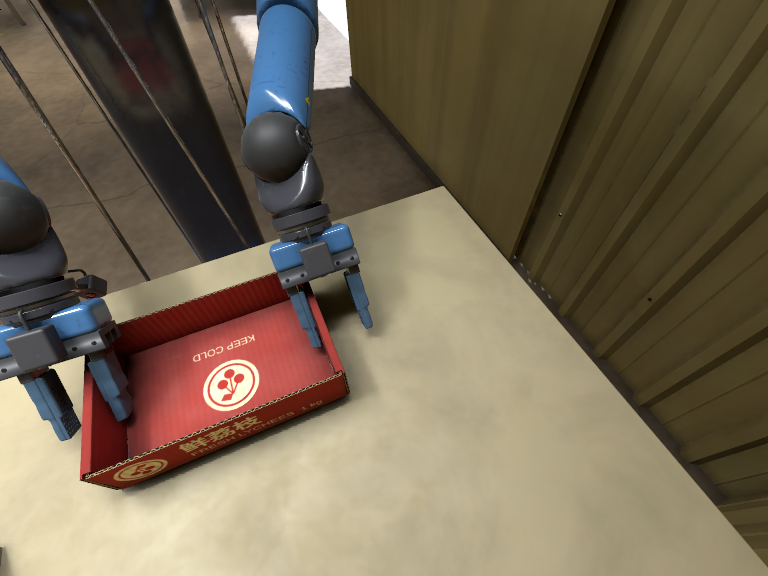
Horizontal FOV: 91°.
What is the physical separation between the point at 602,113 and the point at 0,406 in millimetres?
1325

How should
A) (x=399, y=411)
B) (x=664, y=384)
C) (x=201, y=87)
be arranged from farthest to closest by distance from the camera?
(x=664, y=384) > (x=201, y=87) > (x=399, y=411)

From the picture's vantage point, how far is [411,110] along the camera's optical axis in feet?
5.991

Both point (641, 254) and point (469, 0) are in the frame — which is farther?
point (469, 0)

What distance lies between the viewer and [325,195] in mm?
1844

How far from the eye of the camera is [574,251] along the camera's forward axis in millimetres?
1272

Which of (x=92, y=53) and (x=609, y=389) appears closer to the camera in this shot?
(x=609, y=389)

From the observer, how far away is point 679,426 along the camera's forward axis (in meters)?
1.126

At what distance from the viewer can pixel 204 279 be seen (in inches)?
22.18

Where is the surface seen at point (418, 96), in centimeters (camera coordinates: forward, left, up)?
(171.5, -15.7, 87.0)

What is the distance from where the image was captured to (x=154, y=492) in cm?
39.8

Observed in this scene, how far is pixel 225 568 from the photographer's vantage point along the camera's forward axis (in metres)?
0.359

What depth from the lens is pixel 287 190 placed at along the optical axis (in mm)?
415

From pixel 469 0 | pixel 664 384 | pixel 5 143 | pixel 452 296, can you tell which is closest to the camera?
pixel 452 296

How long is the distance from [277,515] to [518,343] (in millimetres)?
343

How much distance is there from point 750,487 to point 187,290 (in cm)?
141.7

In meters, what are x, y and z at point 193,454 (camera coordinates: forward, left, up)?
(0.403, 0.203, -0.178)

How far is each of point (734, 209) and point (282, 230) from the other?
918 mm

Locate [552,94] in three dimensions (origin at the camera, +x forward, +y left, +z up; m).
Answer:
(1.029, -0.460, 0.528)

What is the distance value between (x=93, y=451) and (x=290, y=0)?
0.563 m

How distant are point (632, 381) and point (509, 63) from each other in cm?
107.8

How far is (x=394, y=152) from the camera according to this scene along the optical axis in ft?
6.692

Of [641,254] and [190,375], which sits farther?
[641,254]
